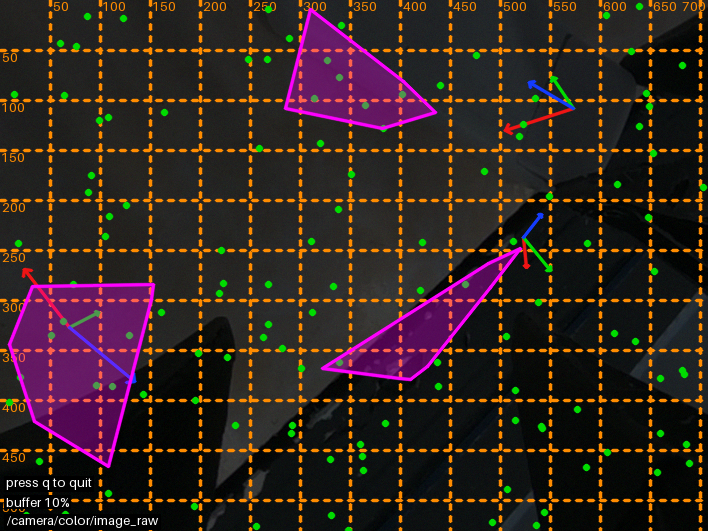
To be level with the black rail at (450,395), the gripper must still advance four centimetres.
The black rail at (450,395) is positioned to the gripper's right.
